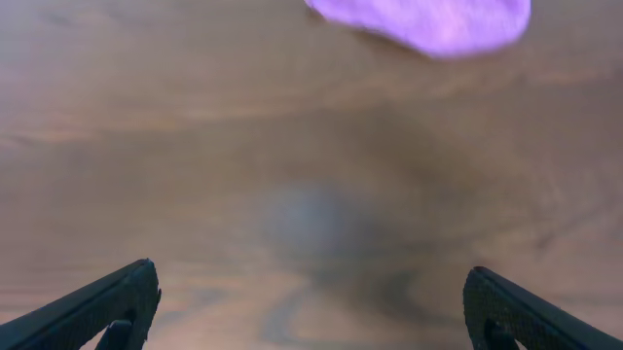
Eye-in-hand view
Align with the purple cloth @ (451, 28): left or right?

Right.

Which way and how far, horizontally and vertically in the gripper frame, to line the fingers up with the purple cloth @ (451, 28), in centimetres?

16.8cm right, then 7.3cm up.

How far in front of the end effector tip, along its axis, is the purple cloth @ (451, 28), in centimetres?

About 34.2cm.

